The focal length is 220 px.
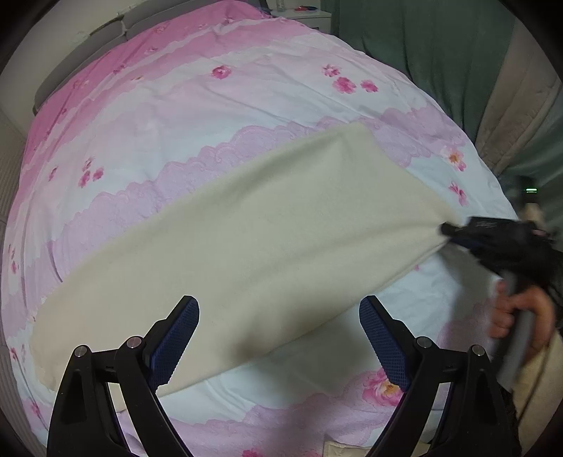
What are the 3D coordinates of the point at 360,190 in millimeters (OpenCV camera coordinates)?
(118, -70, 289)

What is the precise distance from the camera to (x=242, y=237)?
0.28 meters

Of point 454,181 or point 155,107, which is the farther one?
point 155,107

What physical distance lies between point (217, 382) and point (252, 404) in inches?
2.08

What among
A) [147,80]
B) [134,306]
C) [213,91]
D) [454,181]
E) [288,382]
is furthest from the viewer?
[147,80]

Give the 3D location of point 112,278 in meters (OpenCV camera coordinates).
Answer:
(-0.261, 0.061, 0.263)

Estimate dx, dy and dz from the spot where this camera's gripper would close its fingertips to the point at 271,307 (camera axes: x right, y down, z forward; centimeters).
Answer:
(-0.8, 4.7, 12.0)

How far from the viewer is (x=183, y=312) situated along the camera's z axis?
9.3 centimetres

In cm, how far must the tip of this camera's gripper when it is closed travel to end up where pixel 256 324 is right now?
13.4

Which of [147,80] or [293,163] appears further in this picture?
[147,80]

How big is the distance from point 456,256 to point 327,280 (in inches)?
8.22

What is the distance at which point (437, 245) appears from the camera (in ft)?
0.82

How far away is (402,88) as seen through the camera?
324mm

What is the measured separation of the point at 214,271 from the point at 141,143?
0.29 meters

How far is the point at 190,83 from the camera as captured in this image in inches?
14.70

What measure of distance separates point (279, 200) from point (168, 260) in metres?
0.17

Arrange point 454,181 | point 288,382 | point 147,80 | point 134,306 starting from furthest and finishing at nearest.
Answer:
1. point 147,80
2. point 454,181
3. point 134,306
4. point 288,382

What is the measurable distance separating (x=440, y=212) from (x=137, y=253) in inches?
18.26

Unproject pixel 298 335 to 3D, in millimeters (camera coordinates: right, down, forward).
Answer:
(24, 112, 236)

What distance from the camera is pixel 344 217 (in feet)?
0.92

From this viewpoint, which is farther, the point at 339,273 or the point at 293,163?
the point at 293,163

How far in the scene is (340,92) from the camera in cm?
33.1

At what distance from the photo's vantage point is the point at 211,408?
208mm

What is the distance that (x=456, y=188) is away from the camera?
0.27 m

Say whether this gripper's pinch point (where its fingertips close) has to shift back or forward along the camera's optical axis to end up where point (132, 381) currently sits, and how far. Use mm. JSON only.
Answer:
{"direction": "back", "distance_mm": 83}

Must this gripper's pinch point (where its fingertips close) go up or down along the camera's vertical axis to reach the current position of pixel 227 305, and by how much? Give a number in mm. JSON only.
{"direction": "down", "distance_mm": 47}

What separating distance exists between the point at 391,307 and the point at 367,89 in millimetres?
393
